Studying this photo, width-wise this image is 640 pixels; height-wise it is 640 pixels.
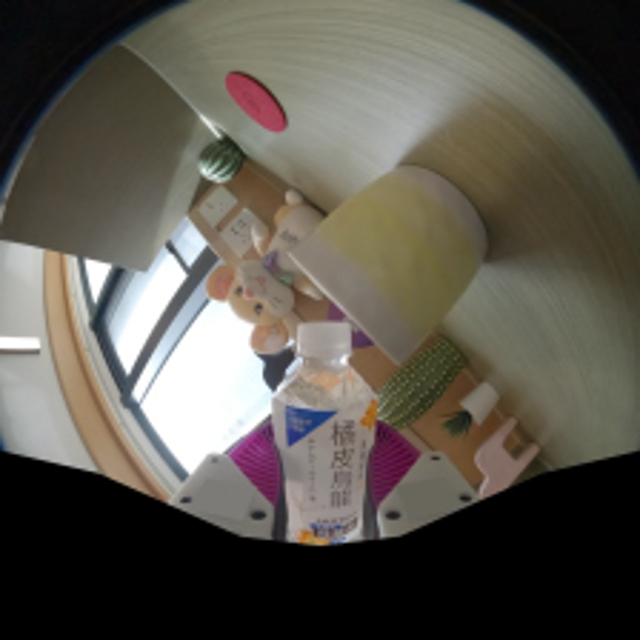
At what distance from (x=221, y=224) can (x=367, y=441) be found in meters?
0.557

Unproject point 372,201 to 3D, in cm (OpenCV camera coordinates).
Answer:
(2.5, -5.6, 10.8)

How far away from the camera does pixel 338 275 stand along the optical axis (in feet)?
0.338

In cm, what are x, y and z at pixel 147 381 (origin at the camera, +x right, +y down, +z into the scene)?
(-113.7, 40.8, 130.4)

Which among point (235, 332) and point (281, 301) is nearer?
point (281, 301)

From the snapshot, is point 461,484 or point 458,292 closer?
point 461,484

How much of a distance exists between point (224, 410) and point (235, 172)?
1162 millimetres

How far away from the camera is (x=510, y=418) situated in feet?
1.047

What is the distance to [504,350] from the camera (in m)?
0.195

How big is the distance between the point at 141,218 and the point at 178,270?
35.92 inches

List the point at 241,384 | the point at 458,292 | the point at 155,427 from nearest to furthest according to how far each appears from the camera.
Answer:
the point at 458,292 < the point at 241,384 < the point at 155,427

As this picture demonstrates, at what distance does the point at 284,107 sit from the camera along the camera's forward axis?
0.145 metres

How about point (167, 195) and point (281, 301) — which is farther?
point (167, 195)

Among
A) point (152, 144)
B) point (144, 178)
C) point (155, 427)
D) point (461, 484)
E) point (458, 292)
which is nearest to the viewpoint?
point (461, 484)

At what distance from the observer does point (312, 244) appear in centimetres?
11.3

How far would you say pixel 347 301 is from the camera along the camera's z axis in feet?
0.333

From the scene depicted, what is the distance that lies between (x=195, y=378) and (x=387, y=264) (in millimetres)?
1426

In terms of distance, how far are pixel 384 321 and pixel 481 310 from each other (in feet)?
0.460

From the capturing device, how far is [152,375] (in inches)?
51.87

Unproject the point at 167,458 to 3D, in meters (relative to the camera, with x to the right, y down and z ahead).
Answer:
(-1.056, 0.958, 1.259)

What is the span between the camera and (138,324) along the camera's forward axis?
1.329 meters

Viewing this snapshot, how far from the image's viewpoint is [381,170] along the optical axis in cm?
14.4

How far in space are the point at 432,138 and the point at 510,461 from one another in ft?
1.586
